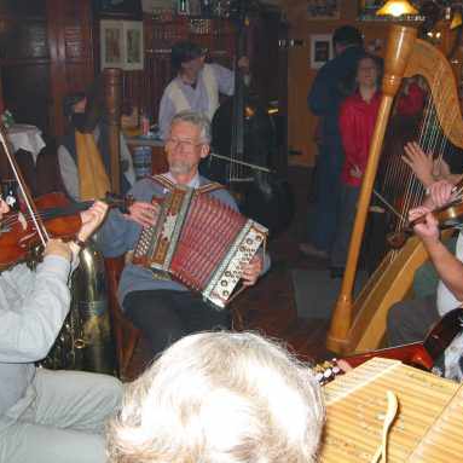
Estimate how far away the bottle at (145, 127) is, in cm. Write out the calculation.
Edges: (145, 114), (146, 136)
Physical size ~ 20.1 cm
Size in the image = sqrt((146 - 145)**2 + (136 - 114)**2) = 22 px
Focal length ~ 570 px
Depth = focal length * physical size / size in the image = 570 * 20.1 / 22 = 520.8 cm
